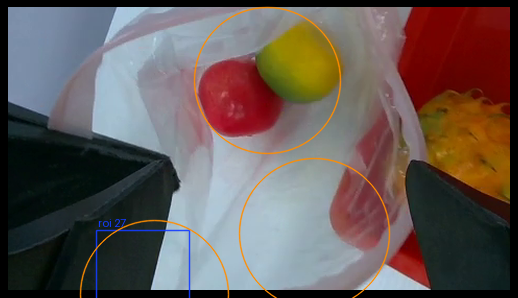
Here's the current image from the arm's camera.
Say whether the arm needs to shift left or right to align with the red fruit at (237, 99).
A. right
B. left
B
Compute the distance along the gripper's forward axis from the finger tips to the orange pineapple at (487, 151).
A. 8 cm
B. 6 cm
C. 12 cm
B
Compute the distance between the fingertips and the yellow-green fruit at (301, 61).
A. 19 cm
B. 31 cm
A
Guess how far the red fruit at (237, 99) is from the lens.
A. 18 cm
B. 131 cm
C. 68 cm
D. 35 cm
D
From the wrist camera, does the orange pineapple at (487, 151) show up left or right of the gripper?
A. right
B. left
A
